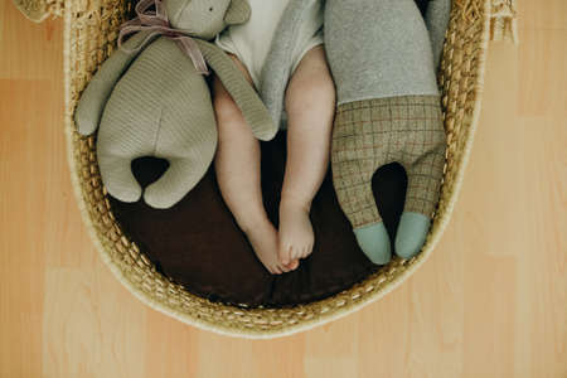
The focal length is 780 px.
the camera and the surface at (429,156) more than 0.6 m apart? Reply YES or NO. YES
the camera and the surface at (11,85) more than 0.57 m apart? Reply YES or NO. YES
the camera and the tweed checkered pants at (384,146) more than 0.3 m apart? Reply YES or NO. YES
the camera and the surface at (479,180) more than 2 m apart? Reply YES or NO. NO
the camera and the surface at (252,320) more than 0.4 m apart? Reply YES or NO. YES
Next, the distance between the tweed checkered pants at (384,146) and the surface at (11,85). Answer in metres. 0.492
